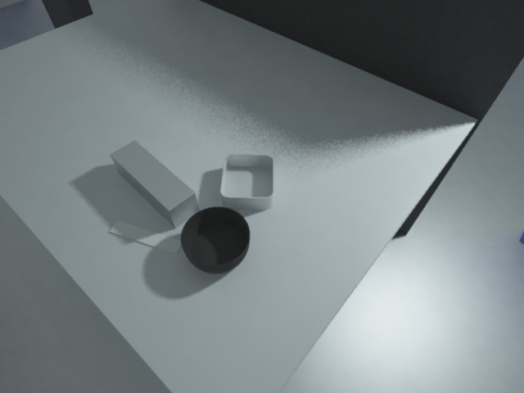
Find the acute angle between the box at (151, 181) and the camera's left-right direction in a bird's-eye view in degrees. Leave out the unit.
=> 44
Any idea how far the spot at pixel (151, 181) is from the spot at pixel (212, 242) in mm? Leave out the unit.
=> 191
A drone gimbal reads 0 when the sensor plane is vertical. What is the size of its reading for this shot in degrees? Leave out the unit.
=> 52
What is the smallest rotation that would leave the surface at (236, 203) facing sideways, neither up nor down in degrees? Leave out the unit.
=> 0
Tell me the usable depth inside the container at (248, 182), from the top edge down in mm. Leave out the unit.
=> 42
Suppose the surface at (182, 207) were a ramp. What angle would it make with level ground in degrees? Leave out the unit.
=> 90
